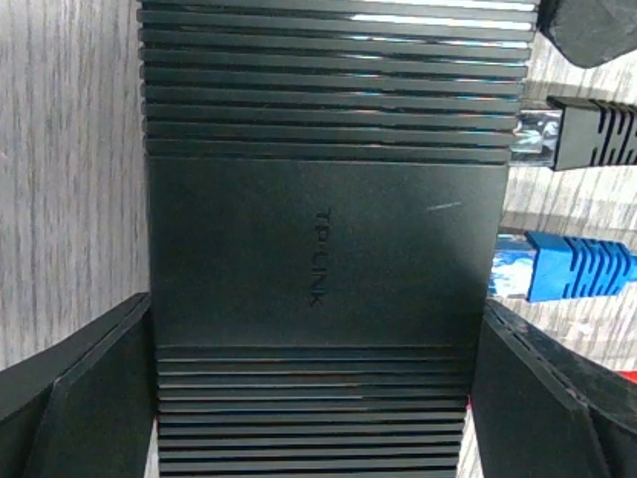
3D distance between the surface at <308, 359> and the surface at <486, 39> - 6.8 centimeters
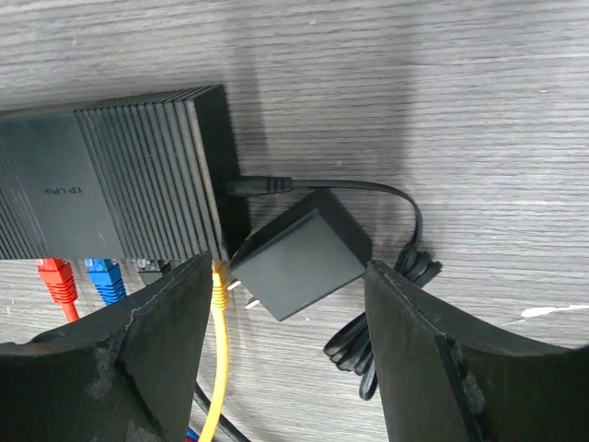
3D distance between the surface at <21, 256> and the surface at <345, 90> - 16.6 centimeters
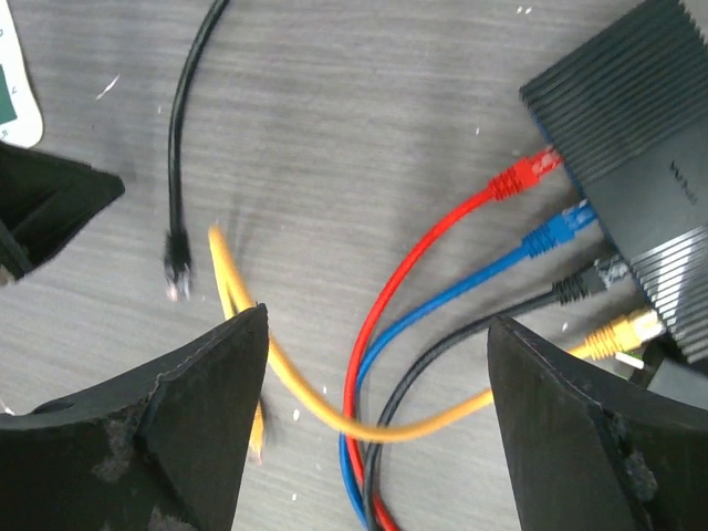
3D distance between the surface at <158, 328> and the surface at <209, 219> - 9.1 centimeters
